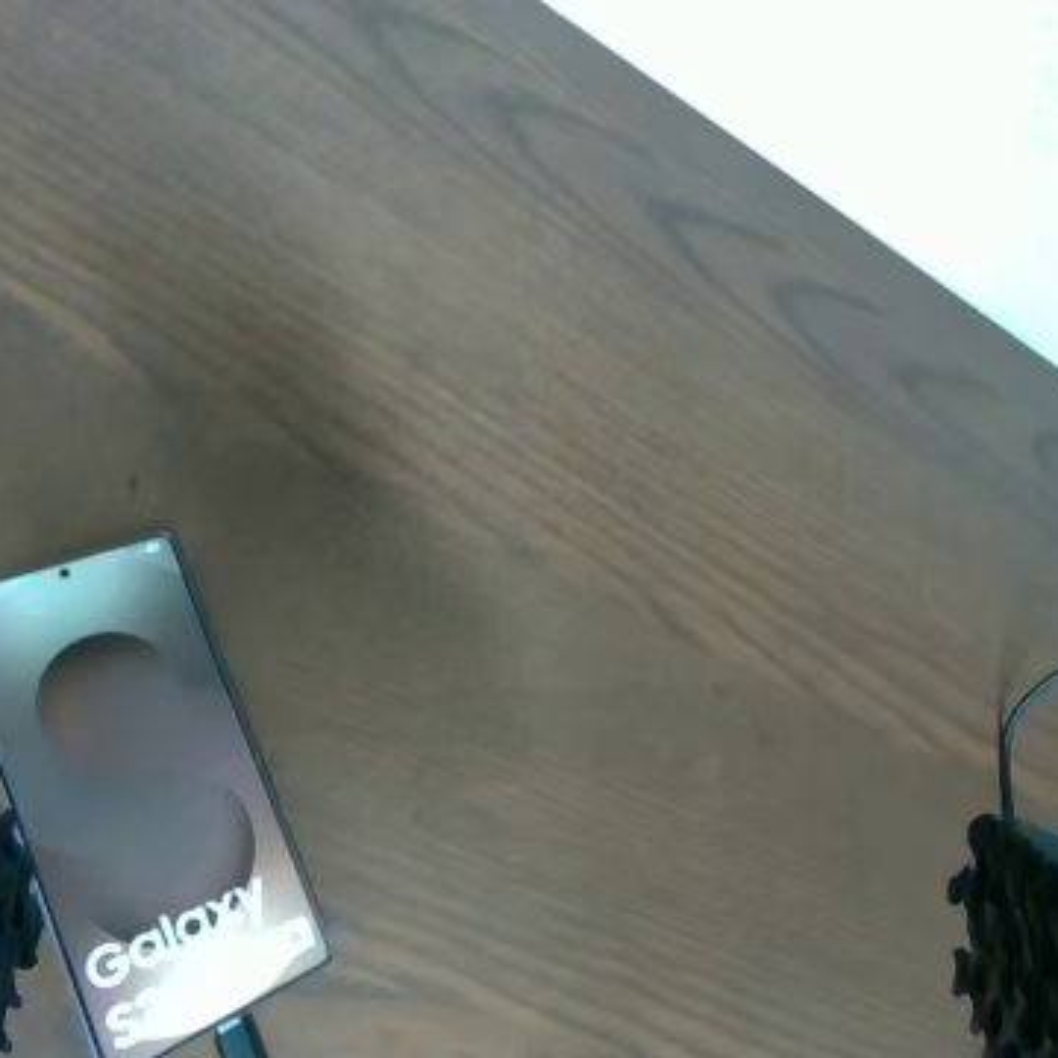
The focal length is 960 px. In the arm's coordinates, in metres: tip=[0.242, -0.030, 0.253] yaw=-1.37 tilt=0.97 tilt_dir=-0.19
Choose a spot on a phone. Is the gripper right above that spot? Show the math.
Phone: pixel (121, 747)
Going straight down, the gripper lands at: (114, 914)
Error right in the picture ≈ -0.007 m
Error up in the picture ≈ 0.051 m
Picture right, in the arm's axes = (cos(yaw), sin(yaw)) = (cos(-1.37), sin(-1.37)) = (0.199, -0.980)
Picture up, in the arm's axes = (-sin(yaw), cos(yaw)) = (0.980, 0.199)
Move = error right * picture right + error up * picture up = -0.007 * (0.199, -0.980) + 0.051 * (0.980, 0.199) = (0.049, 0.017) m
New position = tip + move = (0.242, -0.030) + (0.049, 0.017) = (0.291, -0.013) m
Distance to move = sqrt(0.049^2 + 0.017^2) = 0.052 m
Lined up (within 0.02 m)? 0.052 >= 0.02, so no
